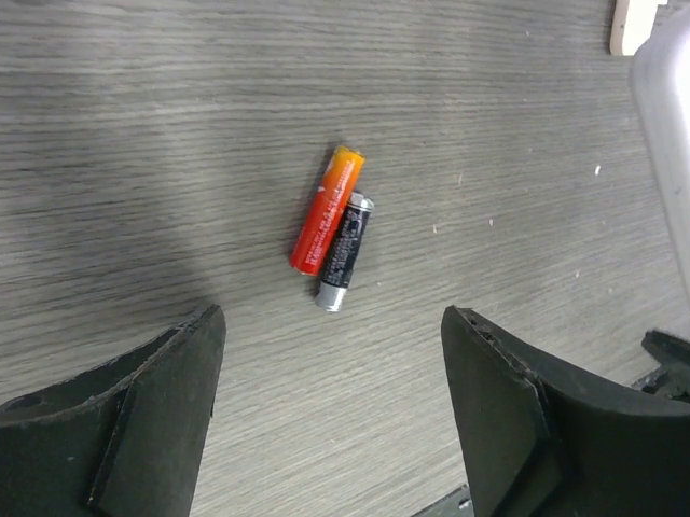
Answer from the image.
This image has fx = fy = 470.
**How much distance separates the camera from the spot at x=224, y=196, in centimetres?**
~14.0cm

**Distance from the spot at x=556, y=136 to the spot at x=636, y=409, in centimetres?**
~18.0cm

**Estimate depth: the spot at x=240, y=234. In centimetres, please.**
~14.7cm

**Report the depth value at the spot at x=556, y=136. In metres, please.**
~0.215m

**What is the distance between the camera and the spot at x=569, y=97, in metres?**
~0.210m

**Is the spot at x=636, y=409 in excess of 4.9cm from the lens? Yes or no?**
Yes

